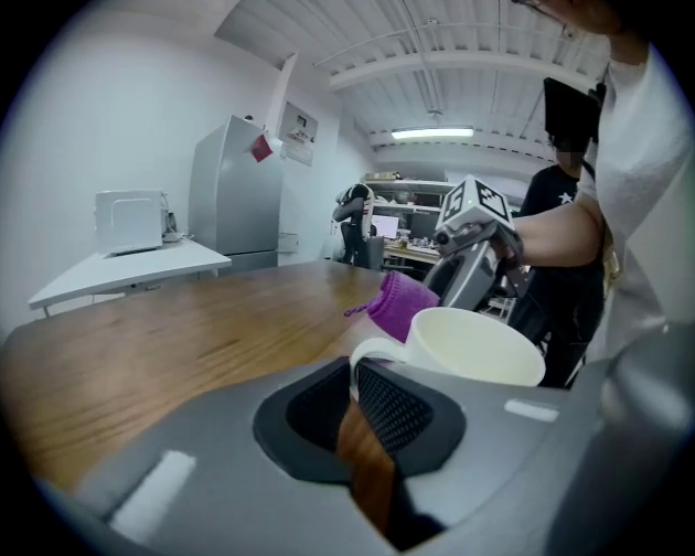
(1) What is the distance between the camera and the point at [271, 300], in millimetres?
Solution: Close to 306 mm.
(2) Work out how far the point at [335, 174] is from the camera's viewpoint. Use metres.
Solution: It's about 2.234 m away.
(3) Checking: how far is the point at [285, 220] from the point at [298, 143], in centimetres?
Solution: Just about 88.7 cm.
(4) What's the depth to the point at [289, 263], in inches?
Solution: Maybe 76.5 in.
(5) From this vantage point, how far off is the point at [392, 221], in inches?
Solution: Roughly 106.8 in.
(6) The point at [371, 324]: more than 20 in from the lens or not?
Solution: no
